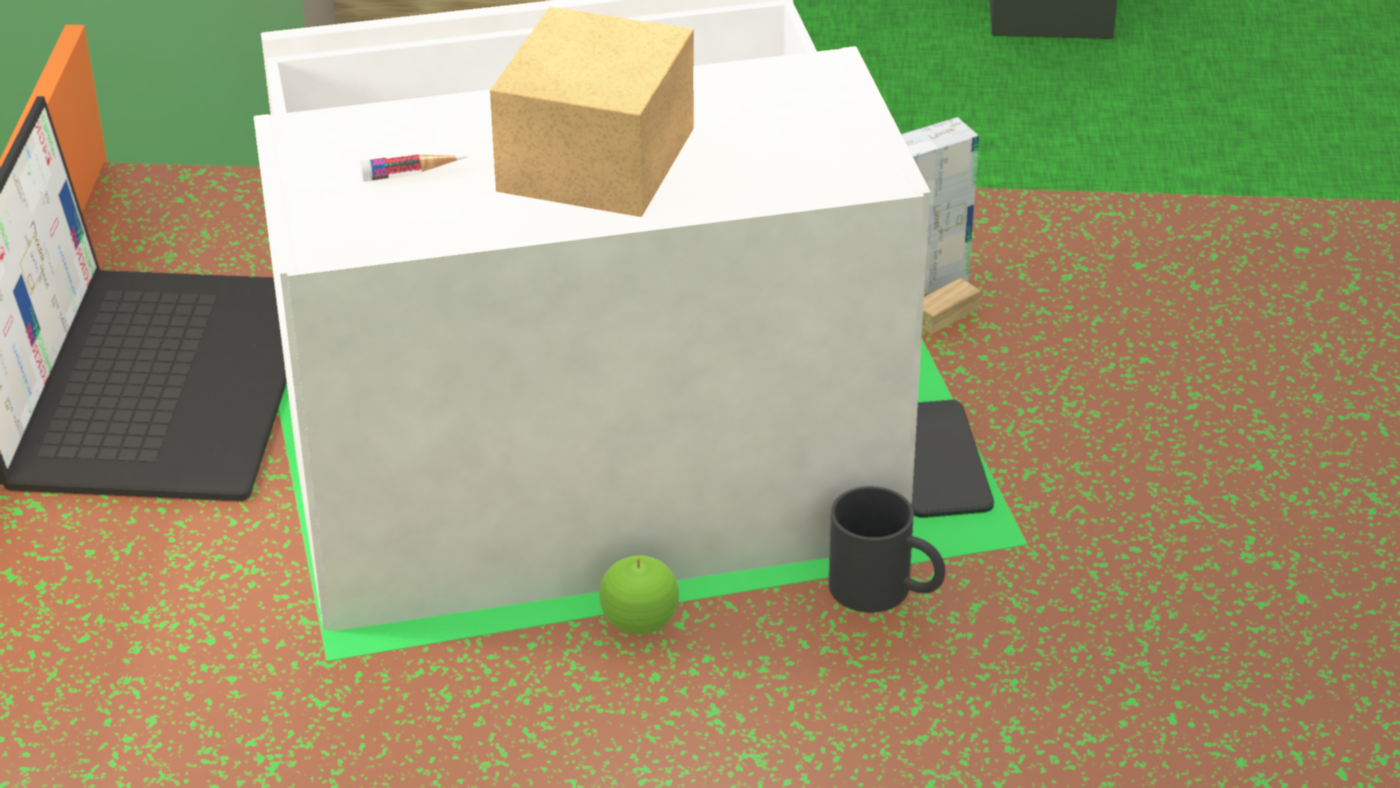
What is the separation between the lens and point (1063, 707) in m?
2.235

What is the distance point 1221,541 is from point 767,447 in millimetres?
433

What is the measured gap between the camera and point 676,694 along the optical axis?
88.53 inches

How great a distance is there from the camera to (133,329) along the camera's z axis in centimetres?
263.5

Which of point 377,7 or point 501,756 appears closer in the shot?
point 501,756

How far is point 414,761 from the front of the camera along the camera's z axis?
2188mm

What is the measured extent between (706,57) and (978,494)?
477mm

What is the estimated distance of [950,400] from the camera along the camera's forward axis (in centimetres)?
254.7

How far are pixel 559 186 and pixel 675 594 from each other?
14.82 inches

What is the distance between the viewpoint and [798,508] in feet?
7.675

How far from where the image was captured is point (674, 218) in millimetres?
2138

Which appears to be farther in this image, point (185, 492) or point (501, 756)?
point (185, 492)

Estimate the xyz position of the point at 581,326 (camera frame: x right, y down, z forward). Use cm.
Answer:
(-9.6, -5.5, 216.9)

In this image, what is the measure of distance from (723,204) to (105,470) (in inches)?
26.90

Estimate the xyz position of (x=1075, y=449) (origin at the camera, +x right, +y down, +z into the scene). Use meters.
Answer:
(0.351, 0.052, 2.503)

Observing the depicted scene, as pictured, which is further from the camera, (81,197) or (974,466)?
(81,197)

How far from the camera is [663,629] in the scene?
2.311m
